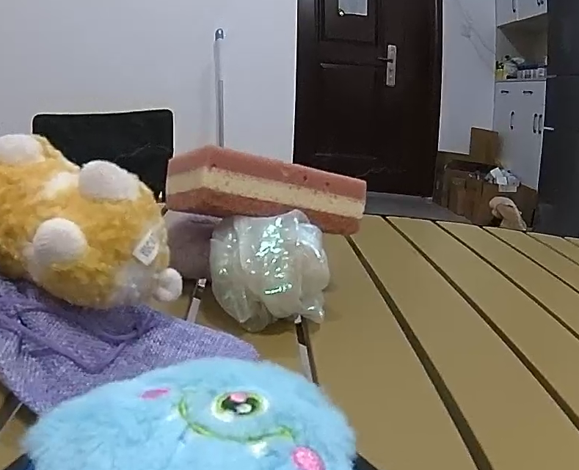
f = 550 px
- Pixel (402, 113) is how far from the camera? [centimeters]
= 406
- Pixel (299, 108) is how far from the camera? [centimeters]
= 401
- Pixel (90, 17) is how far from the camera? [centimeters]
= 164
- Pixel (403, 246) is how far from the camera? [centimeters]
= 48
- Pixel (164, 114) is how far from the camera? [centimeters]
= 129
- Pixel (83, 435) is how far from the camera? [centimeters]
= 10
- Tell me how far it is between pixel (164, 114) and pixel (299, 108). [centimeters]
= 282
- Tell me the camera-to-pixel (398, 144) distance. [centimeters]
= 411
